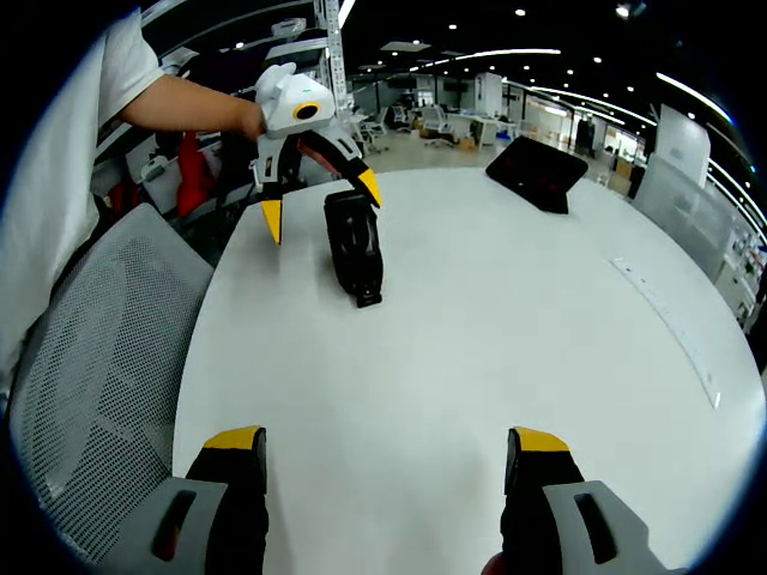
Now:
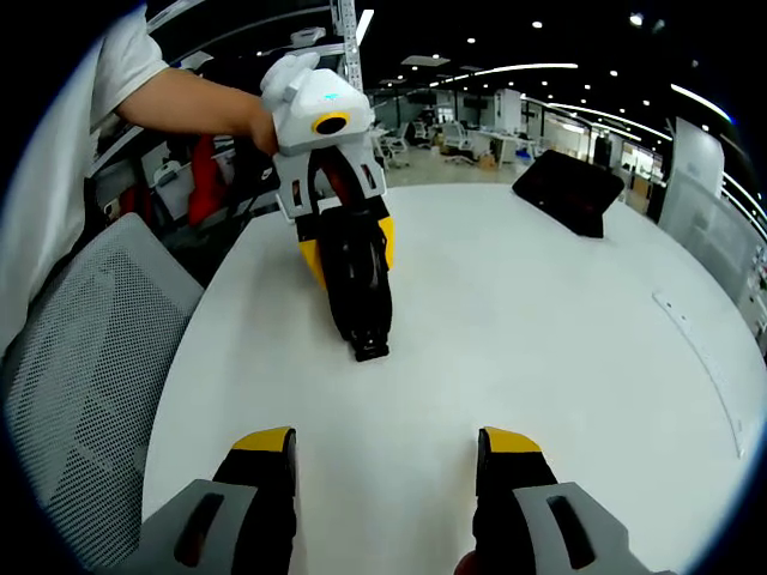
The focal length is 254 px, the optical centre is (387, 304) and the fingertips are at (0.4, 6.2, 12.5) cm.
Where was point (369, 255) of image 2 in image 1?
[365, 226]
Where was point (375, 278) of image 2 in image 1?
[370, 245]
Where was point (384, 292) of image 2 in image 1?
[377, 255]
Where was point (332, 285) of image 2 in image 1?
[338, 251]
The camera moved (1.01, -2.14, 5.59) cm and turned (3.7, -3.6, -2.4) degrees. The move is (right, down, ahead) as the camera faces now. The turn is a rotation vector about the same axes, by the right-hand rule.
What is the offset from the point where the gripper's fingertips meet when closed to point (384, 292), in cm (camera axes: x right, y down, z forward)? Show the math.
Same point in image 1: (377, 255)
Lens distortion: small
Without the rotation = (377, 255) rotated by (-3.7, 3.6, 2.4) degrees = (395, 272)
Shift in y = 272 - 292 = -20 px
Pixels from centre = 272 - 304 = -32 px
Depth = (focal length · move down - pixels from centre · move ahead) / shift = (254 · (-2.14) - (-32) · 5.59) / (-20) = (-543.56 - (-178.88)) / (-20) = -364.68 / (-20) = 18.2 cm
Right of the camera = (x - centre x) · depth / focal length = (384 - 387) · 18.2 / 254 = -0.2 cm
Down from the camera = (y - centre y) · depth / focal length = (292 - 304) · 18.2 / 254 = -0.9 cm
Offset = (right, down, depth) - fingertips = (-0.2, -0.9, 18.2) - (0.4, 6.2, 12.5) = (-0.6, -7.1, 5.7) cm
Would the fingertips close on that exact spot? no
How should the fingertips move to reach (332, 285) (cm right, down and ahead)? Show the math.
Same point in image 1: (338, 251)
Lens distortion: small
Without the rotation = (338, 251) rotated by (-3.7, 3.6, 2.4) degrees = (357, 267)
Shift in x = 357 - 332 = 25 px
Pixels from centre = 357 - 387 = -30 px
Depth = (focal length · move right - pixels from centre · move ahead) / shift = (254 · 1.01 - (-30) · 5.59) / 25 = (256.54 - (-167.7)) / 25 = 424.24 / 25 = 17.0 cm
Right of the camera = (x - centre x) · depth / focal length = (332 - 387) · 17.0 / 254 = -3.7 cm
Down from the camera = (y - centre y) · depth / focal length = (285 - 304) · 17.0 / 254 = -1.3 cm
Offset = (right, down, depth) - fingertips = (-3.7, -1.3, 17.0) - (0.4, 6.2, 12.5) = (-4.1, -7.5, 4.5) cm
Would the fingertips close on that exact spot? no
